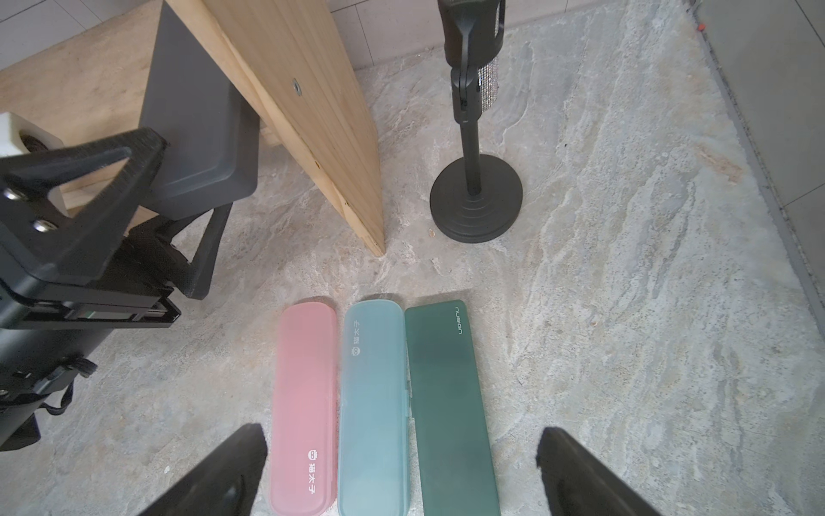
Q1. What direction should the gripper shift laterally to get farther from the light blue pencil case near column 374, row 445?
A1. right

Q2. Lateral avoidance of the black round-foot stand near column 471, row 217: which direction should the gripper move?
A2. left

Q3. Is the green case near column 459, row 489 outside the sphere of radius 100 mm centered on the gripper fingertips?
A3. Yep.

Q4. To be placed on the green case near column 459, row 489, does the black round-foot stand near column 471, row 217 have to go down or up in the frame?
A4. down

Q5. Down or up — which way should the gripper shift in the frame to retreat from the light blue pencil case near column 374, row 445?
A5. up

